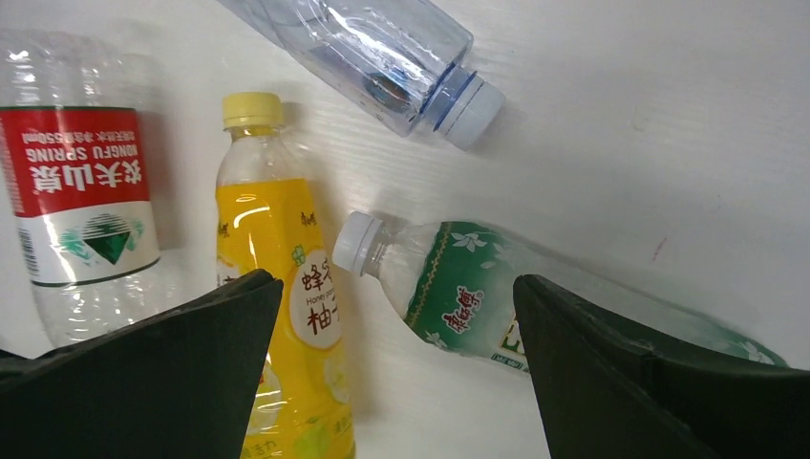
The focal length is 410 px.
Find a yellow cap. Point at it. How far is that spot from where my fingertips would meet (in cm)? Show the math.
Where the fingertips would meet: pixel (394, 278), depth ~ 14.9 cm
Yellow cap: pixel (251, 109), depth ~ 20.6 cm
Forward = object depth - fingertip depth = 20.6 - 14.9 = 5.7 cm
Right of the fingertips ~ -7.3 cm
Down from the fingertips ~ -7.7 cm
Distance = sqrt(forward**2 + right**2 + down**2) = sqrt(5.7**2 + (-7.3)**2 + (-7.7)**2) = 12.0 cm
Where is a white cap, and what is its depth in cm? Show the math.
Pixel: (361, 227)
Edges: (345, 269), (366, 214)
Size in pixels = sqrt((366 - 345)**2 + (269 - 214)**2) = 59 px
Physical size ~ 2.9 cm
Depth = focal length * physical size / size in pixels = 410 * 2.9 / 59 = 20.2 cm
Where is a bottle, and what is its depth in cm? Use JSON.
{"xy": [383, 48], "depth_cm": 19.4}
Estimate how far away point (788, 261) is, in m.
0.21
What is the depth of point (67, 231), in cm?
20.8
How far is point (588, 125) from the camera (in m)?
0.21
